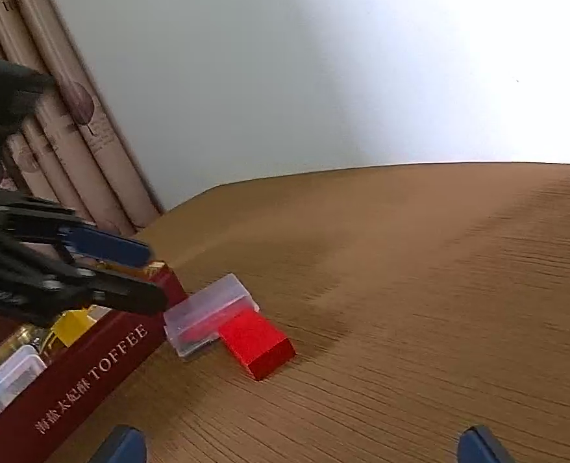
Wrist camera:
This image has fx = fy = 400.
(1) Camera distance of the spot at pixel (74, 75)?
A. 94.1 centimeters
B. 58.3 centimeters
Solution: A
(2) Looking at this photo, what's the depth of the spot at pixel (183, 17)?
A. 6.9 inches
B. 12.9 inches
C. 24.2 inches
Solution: C
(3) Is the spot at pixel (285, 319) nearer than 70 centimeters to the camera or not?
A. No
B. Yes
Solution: B
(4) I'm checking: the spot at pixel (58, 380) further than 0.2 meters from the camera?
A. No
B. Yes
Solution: B
